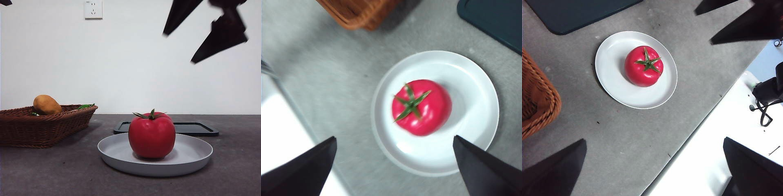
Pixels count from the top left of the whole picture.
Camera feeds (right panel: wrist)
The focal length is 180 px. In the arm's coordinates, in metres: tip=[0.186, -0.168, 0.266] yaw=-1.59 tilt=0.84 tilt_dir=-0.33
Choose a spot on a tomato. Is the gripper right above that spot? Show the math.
Tomato: pixel (643, 67)
Going straight down, the gripper lands at: (611, 169)
Error right in the image ≈ 0.036 m
Error up in the image ≈ 0.185 m
Image right, in the arm's axes = (cos(yaw), sin(yaw)) = (cos(-1.59), sin(-1.59)) = (-0.019, -1.000)
Image up, in the arm's axes = (-sin(yaw), cos(yaw)) = (1.000, -0.019)
Move = error right × image right + error up × image up = 0.036 × (-0.019, -1.000) + 0.185 × (1.000, -0.019) = (0.184, -0.040) m
Target = tip + move = (0.186, -0.168) + (0.184, -0.040) = (0.370, -0.208) m
Distance to move = √(0.184² + (-0.040)²) = 0.188 m
Lined up (within 0.02 m)? 0.188 ≥ 0.02, so no
